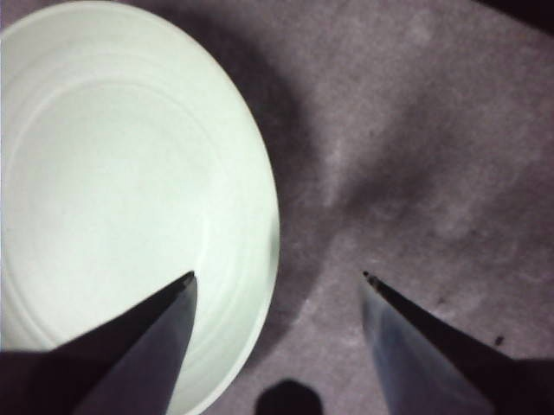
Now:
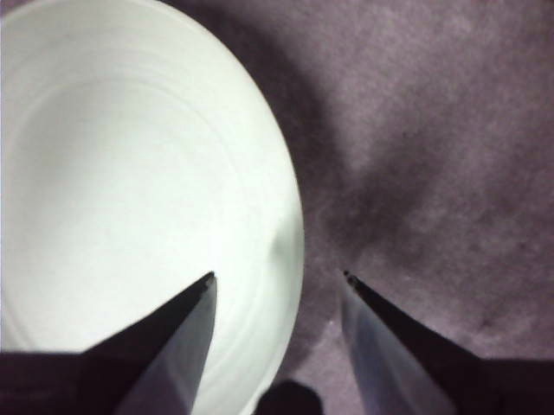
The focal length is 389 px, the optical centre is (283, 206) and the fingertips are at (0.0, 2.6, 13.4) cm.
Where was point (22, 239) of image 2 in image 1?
[29, 228]
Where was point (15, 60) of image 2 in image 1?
[21, 65]
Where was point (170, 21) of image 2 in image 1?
[162, 30]
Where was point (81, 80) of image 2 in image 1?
[83, 82]
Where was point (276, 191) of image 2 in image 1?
[257, 186]
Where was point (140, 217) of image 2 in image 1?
[137, 207]
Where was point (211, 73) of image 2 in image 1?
[199, 78]
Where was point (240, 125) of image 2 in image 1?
[225, 125]
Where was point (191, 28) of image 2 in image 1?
[181, 38]
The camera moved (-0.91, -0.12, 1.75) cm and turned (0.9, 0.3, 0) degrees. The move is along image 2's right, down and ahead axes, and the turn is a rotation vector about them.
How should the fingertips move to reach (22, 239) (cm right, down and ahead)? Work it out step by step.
In image 1: (29, 228)
Lens distortion: small
Corrected for the turn = (29, 228) rotated by (-0.9, -0.3, 0) degrees = (26, 234)
Parallax in y = 234 - 239 = -5 px, too small to triangulate
Depth: about 20.2 cm
Right of the camera = (x - centre x) * depth / focal length = (22 - 283) * 20.2 / 389 = -13.6 cm
Down from the camera = (y - centre y) * depth / focal length = (239 - 206) * 20.2 / 389 = 1.7 cm
Offset = (right, down, depth) - fingertips = (-13.6, 1.7, 20.2) - (0.0, 2.6, 13.4) = (-13.6, -0.9, 6.8) cm
If I closed now, would that point be between the fingertips? no
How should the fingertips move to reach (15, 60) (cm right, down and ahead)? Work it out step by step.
In image 1: (21, 65)
Lens distortion: small, but the parallax is too slight for a reliable depth
Depth: about 17.5 cm
Right of the camera = (x - centre x) * depth / focal length = (15 - 283) * 17.5 / 389 = -12.1 cm
Down from the camera = (y - centre y) * depth / focal length = (60 - 206) * 17.5 / 389 = -6.6 cm
Offset = (right, down, depth) - fingertips = (-12.1, -6.6, 17.5) - (0.0, 2.6, 13.4) = (-12.1, -9.2, 4.1) cm
If I closed now, would that point be between the fingertips? no
